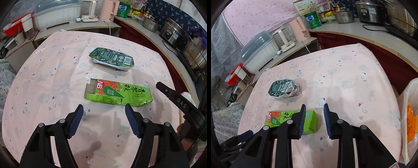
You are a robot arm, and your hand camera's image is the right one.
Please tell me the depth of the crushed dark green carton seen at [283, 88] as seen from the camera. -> 20.4 cm
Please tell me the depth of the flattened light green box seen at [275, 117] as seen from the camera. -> 18.6 cm
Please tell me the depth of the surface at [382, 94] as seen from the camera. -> 13.4 cm
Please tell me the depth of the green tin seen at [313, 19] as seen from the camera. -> 57.2 cm
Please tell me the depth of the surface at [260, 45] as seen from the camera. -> 53.0 cm
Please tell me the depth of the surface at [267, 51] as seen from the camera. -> 57.2 cm
